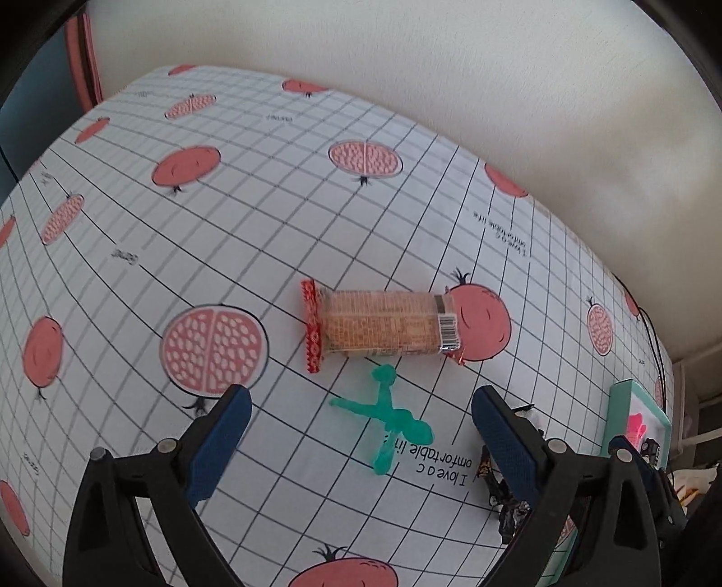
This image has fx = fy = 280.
Is the spot at <244, 519> more in the foreground than the spot at <408, 225>?
yes
Which is farther from the spot the photo was taken from, the spot at <184, 400> or the spot at <578, 391>?
the spot at <578, 391>
What's the distance to the spot at <270, 302> from the camera position?
0.159 meters
